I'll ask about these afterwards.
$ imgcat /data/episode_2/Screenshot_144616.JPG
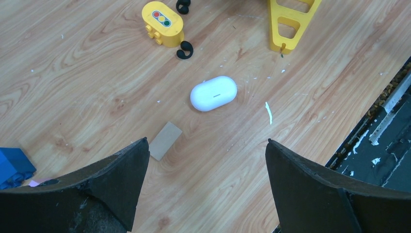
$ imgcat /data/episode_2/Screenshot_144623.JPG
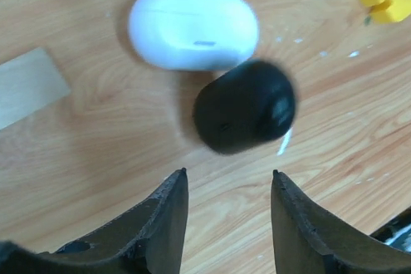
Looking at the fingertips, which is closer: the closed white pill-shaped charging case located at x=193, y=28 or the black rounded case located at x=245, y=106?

The black rounded case

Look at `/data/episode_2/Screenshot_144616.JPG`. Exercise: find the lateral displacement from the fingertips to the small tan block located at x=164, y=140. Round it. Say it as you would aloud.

Left: six centimetres

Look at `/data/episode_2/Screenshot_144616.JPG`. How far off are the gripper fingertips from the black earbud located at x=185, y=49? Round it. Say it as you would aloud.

Twenty centimetres

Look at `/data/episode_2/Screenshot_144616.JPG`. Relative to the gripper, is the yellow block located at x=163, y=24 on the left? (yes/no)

Yes

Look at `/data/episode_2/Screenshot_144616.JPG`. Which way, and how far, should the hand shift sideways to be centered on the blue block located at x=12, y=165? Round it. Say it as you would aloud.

Left: twenty-three centimetres

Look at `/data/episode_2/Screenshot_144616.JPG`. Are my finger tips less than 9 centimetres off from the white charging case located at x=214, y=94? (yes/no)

No

